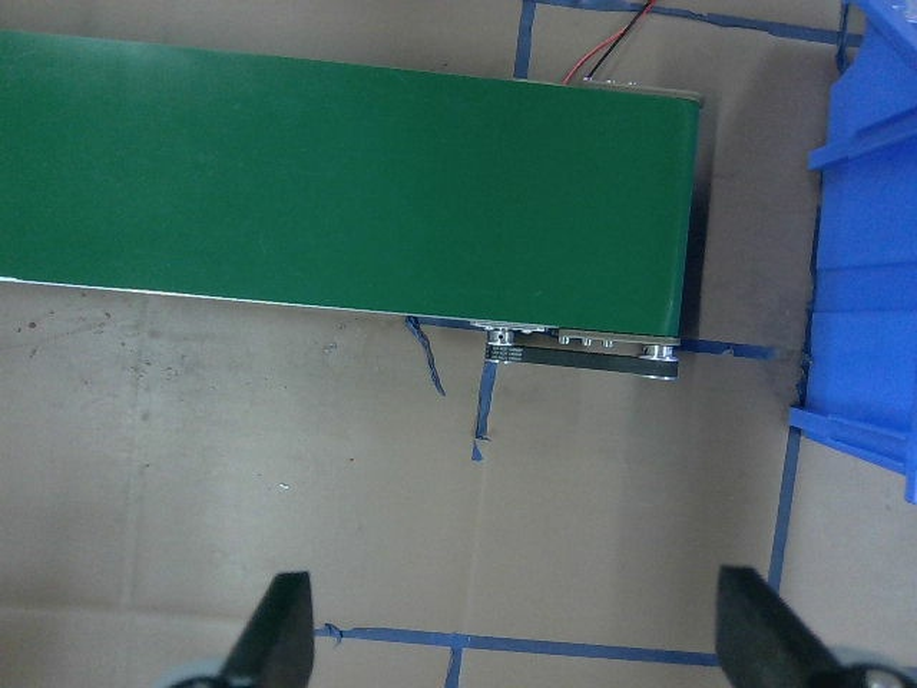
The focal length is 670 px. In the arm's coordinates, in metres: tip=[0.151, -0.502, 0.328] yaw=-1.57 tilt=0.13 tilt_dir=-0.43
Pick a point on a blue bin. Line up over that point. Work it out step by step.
Blue bin: pixel (861, 400)
Where the gripper would land: (454, 426)
Offset right in the image ≈ 0.261 m
Offset up in the image ≈ 0.019 m
Image right, in the arm's axes = (cos(yaw), sin(yaw)) = (cos(-1.57), sin(-1.57)) = (0.001, -1.000)
Image up, in the arm's axes = (-sin(yaw), cos(yaw)) = (1.000, 0.001)
Move = offset right × image right + offset up × image up = 0.261 × (0.001, -1.000) + 0.019 × (1.000, 0.001) = (0.019, -0.261) m
Target = tip + move = (0.151, -0.502) + (0.019, -0.261) = (0.170, -0.763) m
Distance to move = √(0.019² + (-0.261)²) = 0.262 m
Lined up before moving (within 0.02 m)? 0.262 ≥ 0.02, so no
